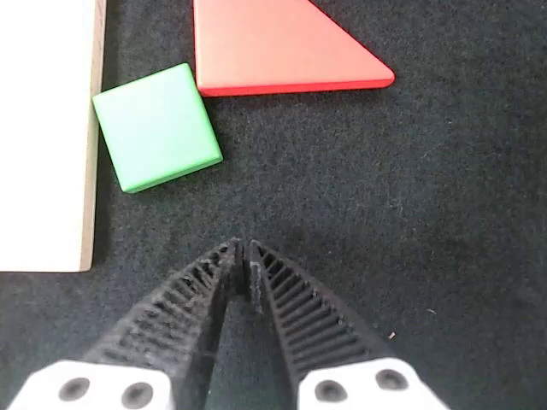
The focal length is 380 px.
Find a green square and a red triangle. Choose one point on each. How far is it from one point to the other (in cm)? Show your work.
Green square: at (155, 127), depth: about 14.3 cm
Red triangle: at (272, 44), depth: about 14.8 cm
Offset across the image: about 5.4 cm
Depth offset = 14.8 - 14.3 = 0.5 cm
Straight-line distance = sqrt(offset across the image^2 + depth offset^2) = sqrt(5.4^2 + 0.5^2) = 5.4 cm
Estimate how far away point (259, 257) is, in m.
0.12
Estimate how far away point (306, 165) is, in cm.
14.9
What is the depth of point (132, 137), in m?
0.14
